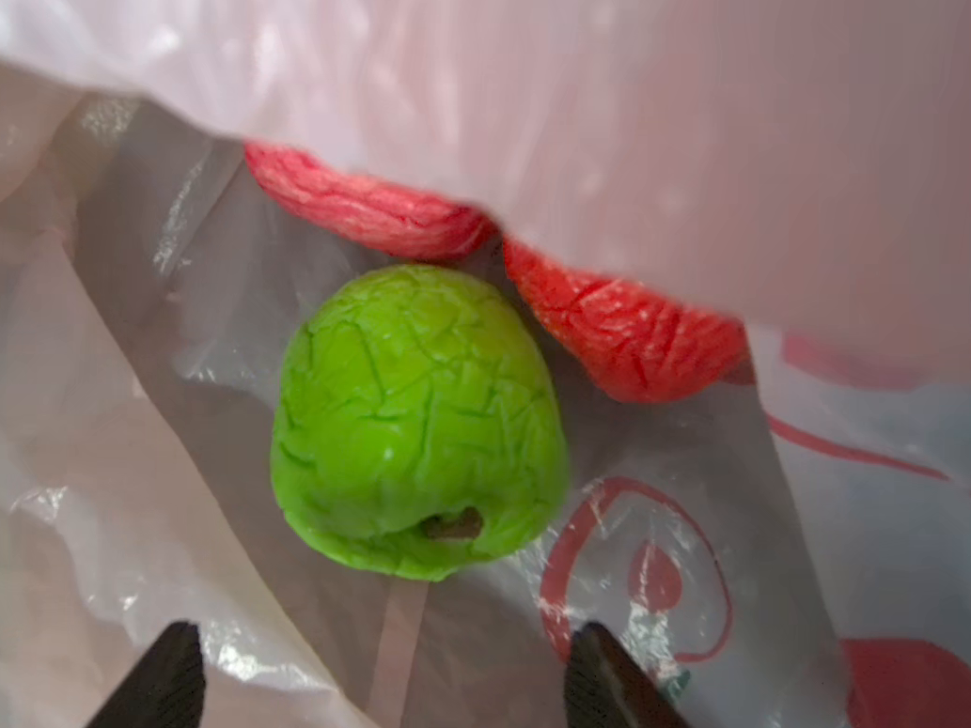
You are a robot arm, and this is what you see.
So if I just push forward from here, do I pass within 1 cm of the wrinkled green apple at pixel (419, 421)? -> Nope
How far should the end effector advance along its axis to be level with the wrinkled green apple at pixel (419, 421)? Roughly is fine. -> Looks like 2 cm.
